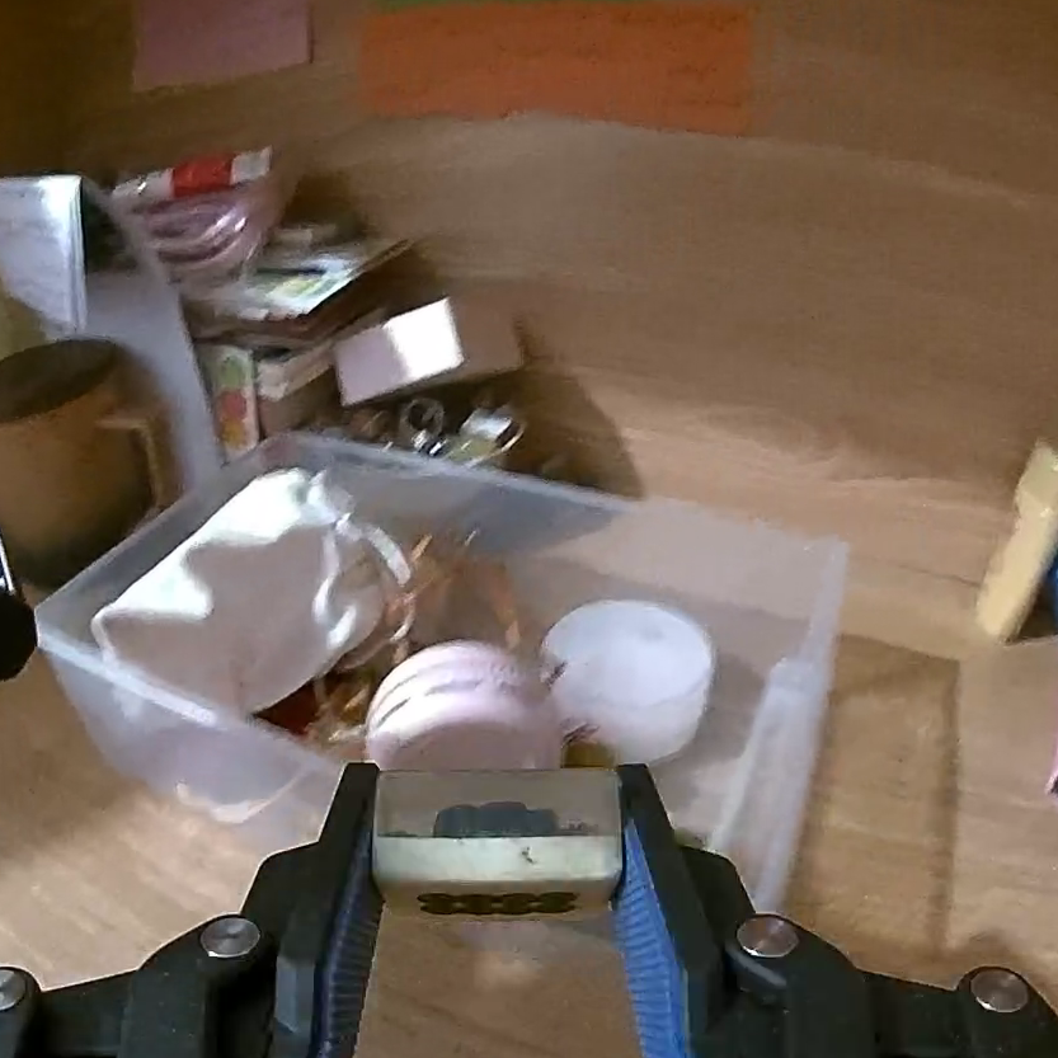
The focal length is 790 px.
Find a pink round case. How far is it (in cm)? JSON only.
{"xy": [462, 706], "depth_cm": 22.7}
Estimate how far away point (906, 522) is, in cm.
37.5
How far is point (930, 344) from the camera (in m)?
0.321
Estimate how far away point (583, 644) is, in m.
0.296
